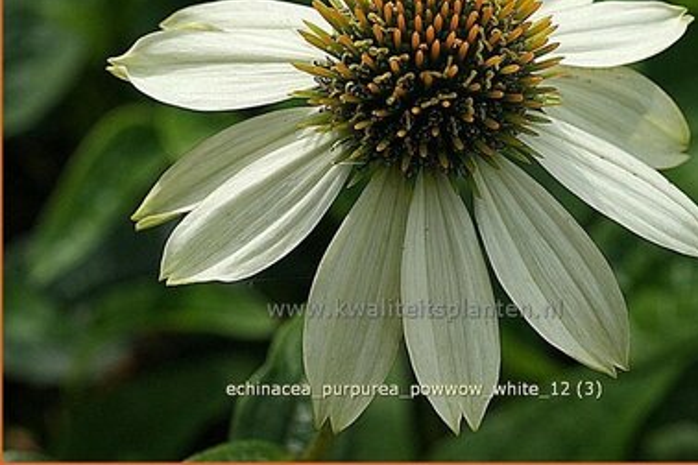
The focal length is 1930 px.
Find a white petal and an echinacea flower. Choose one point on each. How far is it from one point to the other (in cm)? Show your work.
White petal: at (357, 301), depth ~ 24.1 cm
Echinacea flower: at (420, 139), depth ~ 24.8 cm
Gap across the image ~ 2.2 cm
Depth gap = 24.8 - 24.1 = 0.7 cm
Straight-line distance = sqrt(gap across the image**2 + depth gap**2) = sqrt(2.2**2 + 0.7**2) = 2.3 cm
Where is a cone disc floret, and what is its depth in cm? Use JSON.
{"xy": [429, 56], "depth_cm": 25.1}
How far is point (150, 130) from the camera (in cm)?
34.6
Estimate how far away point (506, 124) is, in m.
0.252
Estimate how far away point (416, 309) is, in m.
0.237
